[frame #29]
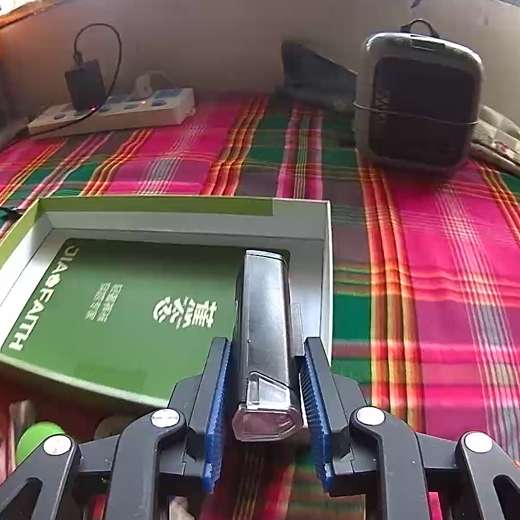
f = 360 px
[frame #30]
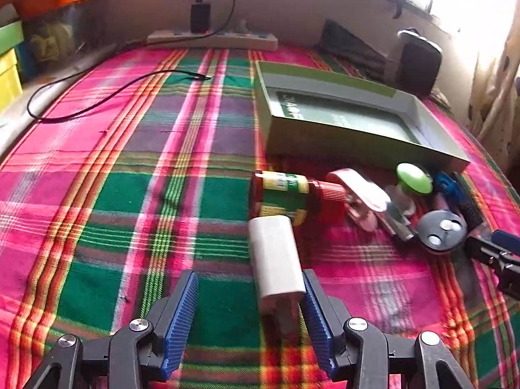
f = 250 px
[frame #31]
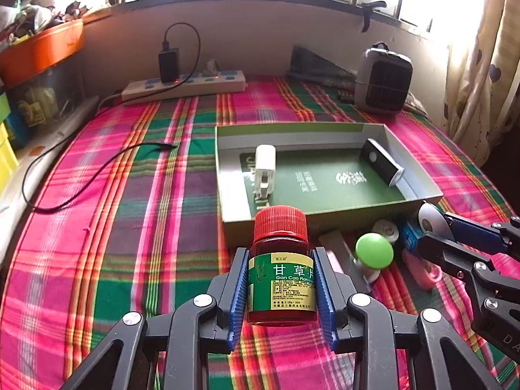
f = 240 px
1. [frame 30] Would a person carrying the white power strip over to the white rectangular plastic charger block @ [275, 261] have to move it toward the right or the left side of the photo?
right
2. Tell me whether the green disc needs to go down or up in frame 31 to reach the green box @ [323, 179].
up
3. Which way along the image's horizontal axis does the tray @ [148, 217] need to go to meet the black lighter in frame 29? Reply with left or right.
right
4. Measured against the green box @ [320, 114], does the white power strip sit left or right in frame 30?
left
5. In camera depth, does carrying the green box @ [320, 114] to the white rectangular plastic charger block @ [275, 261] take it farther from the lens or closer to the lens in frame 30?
closer
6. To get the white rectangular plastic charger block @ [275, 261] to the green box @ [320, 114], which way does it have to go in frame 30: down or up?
up
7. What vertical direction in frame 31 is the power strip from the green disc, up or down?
up
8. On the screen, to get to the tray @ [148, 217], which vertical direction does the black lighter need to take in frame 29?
up
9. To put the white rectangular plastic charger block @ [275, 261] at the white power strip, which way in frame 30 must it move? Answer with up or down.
up
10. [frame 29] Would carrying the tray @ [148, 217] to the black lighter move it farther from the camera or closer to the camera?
closer
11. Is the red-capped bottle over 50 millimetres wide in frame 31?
no
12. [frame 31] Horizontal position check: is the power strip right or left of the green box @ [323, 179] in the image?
left
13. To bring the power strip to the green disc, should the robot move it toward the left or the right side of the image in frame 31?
right
